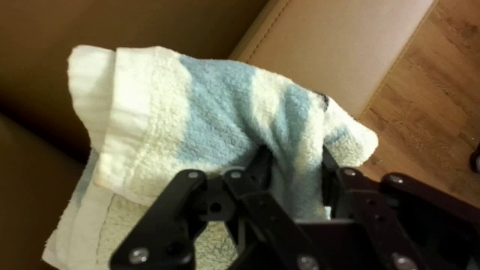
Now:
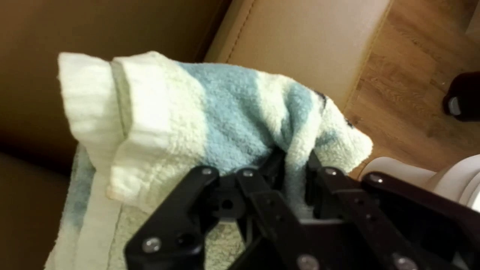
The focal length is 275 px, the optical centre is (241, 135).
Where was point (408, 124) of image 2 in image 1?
[430, 174]
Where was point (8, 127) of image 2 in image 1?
[40, 108]
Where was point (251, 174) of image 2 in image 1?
[239, 175]
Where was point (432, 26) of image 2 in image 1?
[467, 79]
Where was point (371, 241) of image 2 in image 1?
on the gripper
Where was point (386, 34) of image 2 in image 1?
[417, 80]
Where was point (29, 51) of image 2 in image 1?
[73, 44]
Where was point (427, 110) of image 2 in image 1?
[452, 163]
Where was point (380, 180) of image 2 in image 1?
on the gripper
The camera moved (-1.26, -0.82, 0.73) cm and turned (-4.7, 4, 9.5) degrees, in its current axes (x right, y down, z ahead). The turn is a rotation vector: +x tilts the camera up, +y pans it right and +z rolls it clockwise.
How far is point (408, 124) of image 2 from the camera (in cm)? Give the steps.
Match in image 1: (430, 174)
Lens distortion: small
Without the rotation = (430, 174) rotated by (4.7, -4, -9.5) degrees = (404, 122)
Disparity in x = 404 − 408 = -4 px, too small to triangulate
Depth ≈ 108.1 cm
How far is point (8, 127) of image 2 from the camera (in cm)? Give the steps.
Match in image 1: (40, 108)
Lens distortion: small
Without the rotation = (40, 108) rotated by (4.7, -4, -9.5) degrees = (4, 120)
Disparity in y = 120 − 127 = -7 px, too small to triangulate
Depth ≈ 35.4 cm
